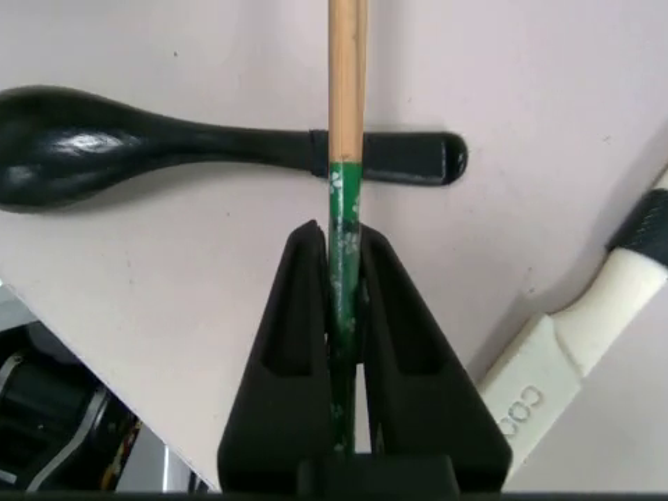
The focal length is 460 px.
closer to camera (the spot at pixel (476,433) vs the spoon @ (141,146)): The spot at pixel (476,433).
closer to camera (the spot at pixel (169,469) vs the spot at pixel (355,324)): The spot at pixel (355,324).
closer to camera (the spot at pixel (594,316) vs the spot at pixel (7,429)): The spot at pixel (594,316).
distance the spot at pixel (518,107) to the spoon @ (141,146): 11.9 centimetres.
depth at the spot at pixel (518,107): 15.0 centimetres.
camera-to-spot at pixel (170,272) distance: 14.1 centimetres.
